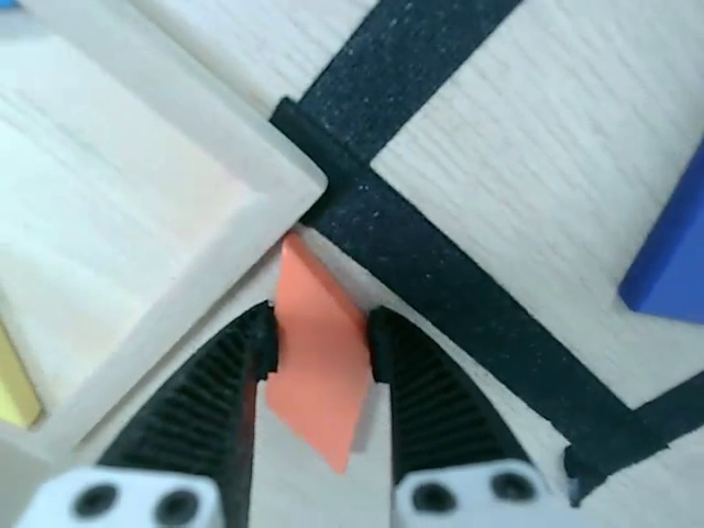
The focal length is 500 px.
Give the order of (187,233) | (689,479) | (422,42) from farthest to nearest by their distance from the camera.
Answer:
(689,479)
(187,233)
(422,42)

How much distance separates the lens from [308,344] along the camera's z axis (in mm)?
121

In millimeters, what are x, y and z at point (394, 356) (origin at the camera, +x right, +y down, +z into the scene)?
(10, 21, 106)

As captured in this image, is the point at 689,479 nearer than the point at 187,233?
No

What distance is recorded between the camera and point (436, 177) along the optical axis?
10.3cm

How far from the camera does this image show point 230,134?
3.91 inches

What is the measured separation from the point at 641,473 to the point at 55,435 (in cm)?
17.2

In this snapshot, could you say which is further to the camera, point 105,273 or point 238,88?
point 105,273

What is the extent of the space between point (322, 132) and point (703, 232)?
3.04 inches

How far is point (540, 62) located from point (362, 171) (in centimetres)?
3.8

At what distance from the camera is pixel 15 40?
9.3 cm

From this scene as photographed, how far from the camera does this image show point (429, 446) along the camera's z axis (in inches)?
3.36

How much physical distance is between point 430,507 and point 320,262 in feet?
0.187

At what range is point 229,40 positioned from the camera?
91 mm

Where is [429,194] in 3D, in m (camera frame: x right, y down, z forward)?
(0.018, -0.013, 0.105)

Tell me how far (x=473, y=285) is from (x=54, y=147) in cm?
9.5

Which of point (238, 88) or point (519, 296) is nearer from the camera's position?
point (238, 88)

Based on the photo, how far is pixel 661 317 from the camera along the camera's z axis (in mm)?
118

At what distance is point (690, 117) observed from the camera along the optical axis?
3.71 inches

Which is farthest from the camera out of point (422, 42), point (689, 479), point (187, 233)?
point (689, 479)

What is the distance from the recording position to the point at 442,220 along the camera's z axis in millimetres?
108

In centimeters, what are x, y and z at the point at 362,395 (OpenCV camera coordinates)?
(0.4, 3.5, 12.7)
